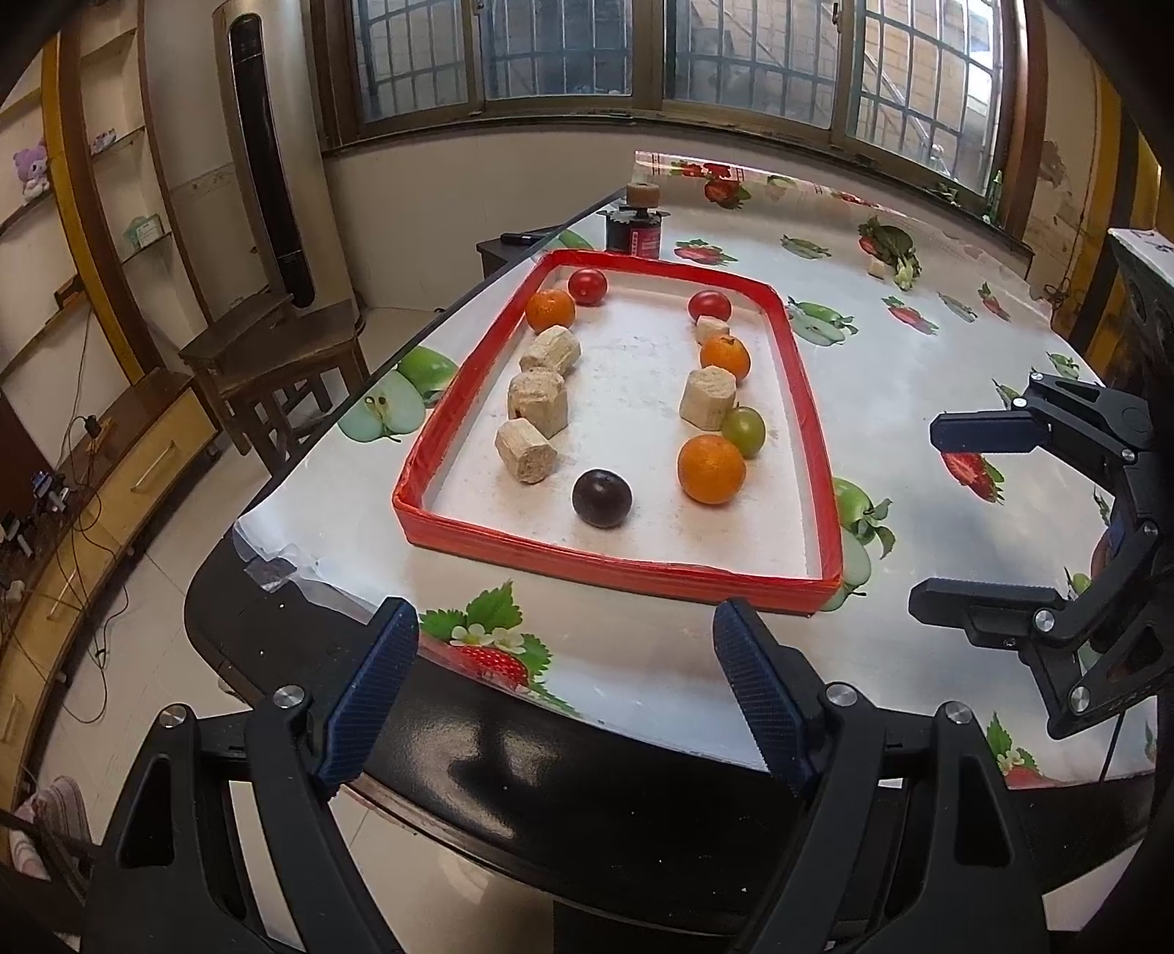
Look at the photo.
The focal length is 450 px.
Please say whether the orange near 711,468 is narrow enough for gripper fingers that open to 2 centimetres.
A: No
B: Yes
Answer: A
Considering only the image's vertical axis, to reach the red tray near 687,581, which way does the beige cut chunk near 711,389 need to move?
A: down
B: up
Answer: A
